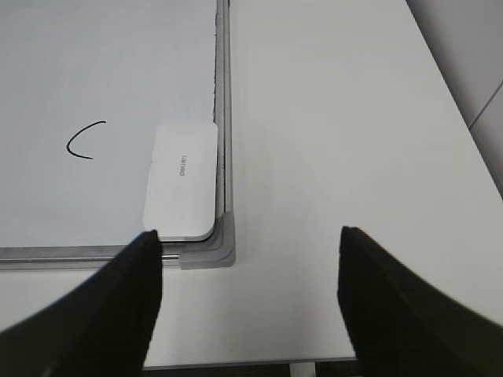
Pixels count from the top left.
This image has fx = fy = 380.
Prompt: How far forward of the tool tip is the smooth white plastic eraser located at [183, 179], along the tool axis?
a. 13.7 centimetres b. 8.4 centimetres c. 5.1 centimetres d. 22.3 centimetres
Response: d. 22.3 centimetres

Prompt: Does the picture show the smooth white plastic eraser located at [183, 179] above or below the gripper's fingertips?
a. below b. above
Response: b. above

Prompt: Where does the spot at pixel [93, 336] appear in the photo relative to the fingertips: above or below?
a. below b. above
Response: a. below

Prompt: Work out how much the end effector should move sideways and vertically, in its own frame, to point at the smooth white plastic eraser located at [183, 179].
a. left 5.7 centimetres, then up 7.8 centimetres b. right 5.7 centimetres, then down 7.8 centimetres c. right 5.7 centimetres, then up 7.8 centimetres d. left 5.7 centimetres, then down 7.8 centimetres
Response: d. left 5.7 centimetres, then down 7.8 centimetres

